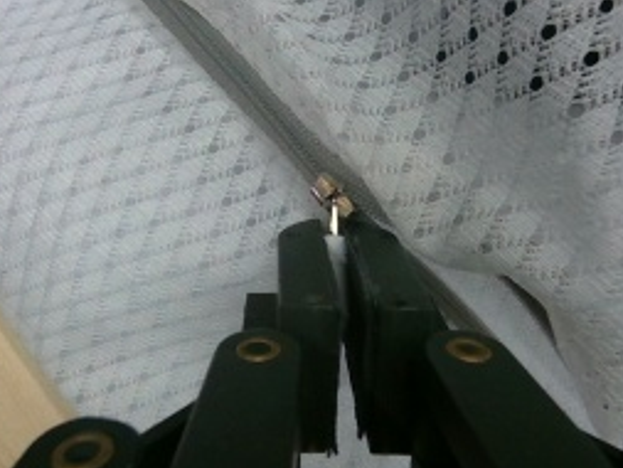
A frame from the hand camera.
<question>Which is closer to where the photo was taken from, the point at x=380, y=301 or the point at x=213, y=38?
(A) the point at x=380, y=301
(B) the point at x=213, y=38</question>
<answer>A</answer>
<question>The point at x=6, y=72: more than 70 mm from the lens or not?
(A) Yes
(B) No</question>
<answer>A</answer>
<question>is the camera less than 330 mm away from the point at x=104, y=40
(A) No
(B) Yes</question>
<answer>B</answer>
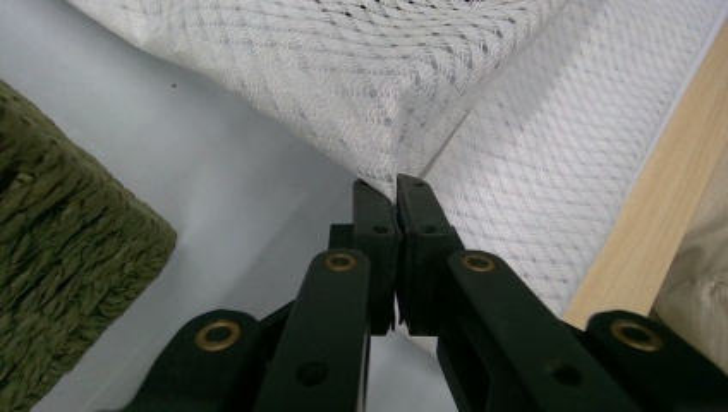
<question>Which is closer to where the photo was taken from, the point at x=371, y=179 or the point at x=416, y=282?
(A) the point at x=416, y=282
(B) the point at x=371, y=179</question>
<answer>A</answer>
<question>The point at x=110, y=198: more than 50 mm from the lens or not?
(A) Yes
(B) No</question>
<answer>A</answer>
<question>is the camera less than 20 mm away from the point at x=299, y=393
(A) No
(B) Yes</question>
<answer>A</answer>
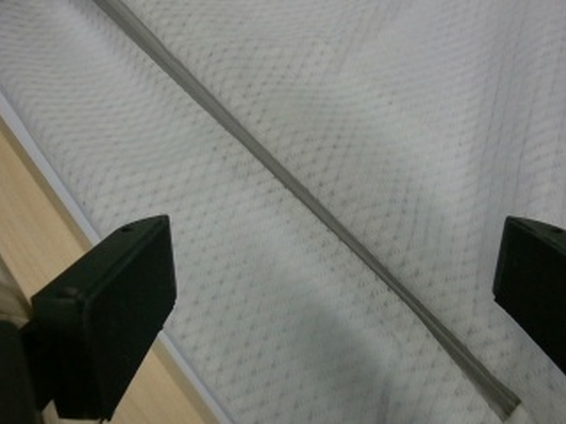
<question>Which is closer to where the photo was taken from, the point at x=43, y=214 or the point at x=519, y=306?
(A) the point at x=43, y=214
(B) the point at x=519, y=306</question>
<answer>B</answer>
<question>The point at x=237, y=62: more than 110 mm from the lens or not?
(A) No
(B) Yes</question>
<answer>B</answer>
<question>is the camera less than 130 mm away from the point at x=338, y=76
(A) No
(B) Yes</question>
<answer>A</answer>
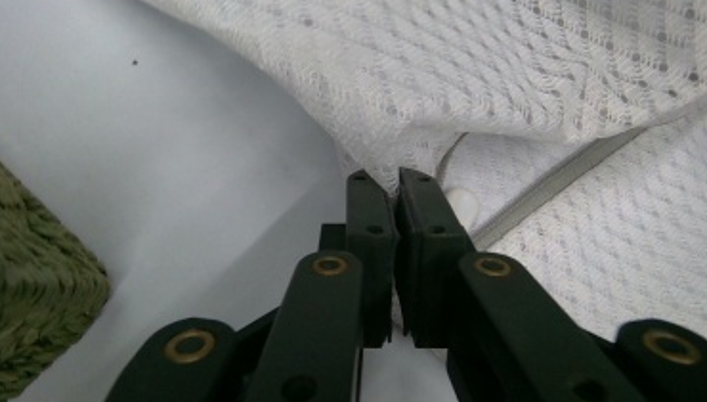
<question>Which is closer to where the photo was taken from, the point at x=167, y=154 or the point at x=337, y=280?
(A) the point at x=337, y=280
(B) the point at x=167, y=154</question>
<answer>A</answer>
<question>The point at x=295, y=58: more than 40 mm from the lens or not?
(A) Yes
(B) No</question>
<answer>A</answer>
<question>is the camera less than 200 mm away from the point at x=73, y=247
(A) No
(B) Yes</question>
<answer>B</answer>
